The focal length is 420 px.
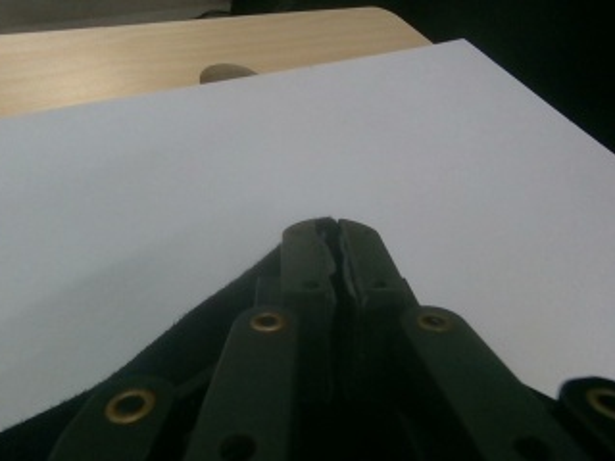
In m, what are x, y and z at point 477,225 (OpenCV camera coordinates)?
(0.098, -0.003, 0.245)

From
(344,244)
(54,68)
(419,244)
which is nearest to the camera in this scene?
(344,244)

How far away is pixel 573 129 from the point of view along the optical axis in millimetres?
360

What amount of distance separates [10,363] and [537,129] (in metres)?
0.371

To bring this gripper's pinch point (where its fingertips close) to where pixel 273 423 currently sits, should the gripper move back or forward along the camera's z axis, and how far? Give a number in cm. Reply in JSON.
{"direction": "back", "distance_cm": 6.3}

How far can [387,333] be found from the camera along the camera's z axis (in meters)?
0.079

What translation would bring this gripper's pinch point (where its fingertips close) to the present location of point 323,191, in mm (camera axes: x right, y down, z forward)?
(4, -28, 110)

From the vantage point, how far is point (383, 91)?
1.008 ft

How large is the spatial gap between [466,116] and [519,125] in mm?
50

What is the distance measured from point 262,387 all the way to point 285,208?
15.5cm

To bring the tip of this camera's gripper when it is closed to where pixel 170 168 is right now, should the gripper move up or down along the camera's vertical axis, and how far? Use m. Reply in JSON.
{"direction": "up", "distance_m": 0.038}

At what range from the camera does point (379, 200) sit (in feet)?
0.764

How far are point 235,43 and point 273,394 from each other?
32.6cm

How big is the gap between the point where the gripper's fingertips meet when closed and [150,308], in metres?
0.080

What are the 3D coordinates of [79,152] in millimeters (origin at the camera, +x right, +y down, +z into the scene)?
(-107, -37, 190)

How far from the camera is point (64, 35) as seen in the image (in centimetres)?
27.1

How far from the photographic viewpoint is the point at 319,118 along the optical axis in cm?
26.3

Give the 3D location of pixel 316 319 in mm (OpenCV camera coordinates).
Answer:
(2, 17, 81)

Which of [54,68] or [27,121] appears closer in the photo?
[27,121]

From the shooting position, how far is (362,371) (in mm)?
81

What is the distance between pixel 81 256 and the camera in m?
0.159

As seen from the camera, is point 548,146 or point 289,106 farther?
point 548,146

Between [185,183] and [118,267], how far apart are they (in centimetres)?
5.5

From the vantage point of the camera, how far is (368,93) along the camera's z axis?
29.9 cm

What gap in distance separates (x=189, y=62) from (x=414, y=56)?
0.189 meters

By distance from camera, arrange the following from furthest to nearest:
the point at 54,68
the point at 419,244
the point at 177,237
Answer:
1. the point at 54,68
2. the point at 419,244
3. the point at 177,237

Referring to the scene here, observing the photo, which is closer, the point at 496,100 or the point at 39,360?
the point at 39,360
